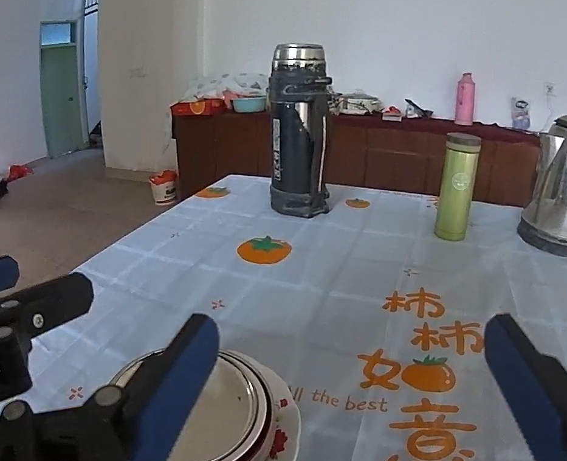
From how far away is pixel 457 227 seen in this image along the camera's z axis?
0.599 metres

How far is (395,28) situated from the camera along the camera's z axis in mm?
2267

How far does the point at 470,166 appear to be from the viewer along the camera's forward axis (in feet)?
1.827

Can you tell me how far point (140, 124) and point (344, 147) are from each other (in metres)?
2.278

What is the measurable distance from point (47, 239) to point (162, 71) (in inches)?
71.64

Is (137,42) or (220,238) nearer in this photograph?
(220,238)

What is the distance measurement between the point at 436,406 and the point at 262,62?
294.2 cm

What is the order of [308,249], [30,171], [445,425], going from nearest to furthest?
[445,425] < [308,249] < [30,171]

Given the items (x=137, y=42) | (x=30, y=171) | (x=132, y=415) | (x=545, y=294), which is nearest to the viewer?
(x=132, y=415)

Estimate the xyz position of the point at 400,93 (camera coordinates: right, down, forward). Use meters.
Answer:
(0.811, -0.980, 2.429)

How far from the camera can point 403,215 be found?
2.354ft

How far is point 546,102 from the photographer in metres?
1.981

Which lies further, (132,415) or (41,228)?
(41,228)

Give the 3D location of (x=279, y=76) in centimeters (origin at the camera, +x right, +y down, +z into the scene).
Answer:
(-1.5, -28.1, 64.7)

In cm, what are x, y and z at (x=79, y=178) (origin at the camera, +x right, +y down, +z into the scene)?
(-256.9, -60.5, 410.8)

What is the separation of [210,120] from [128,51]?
5.236ft

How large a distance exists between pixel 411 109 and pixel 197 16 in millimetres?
2013

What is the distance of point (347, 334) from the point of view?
408 millimetres

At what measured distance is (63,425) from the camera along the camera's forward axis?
7.2 centimetres

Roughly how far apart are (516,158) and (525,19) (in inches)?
40.56

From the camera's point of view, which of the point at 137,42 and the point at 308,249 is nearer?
the point at 308,249

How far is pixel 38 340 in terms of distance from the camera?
0.392 m

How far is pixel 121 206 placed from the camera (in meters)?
3.175
